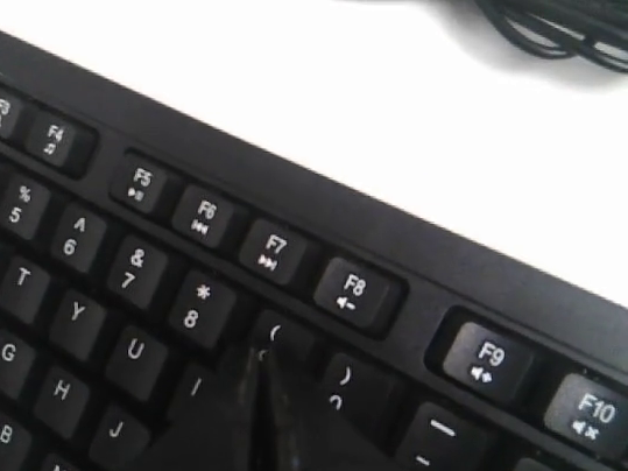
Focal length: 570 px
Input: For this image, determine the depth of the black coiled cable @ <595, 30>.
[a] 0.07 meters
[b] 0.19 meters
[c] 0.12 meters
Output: [c] 0.12 meters
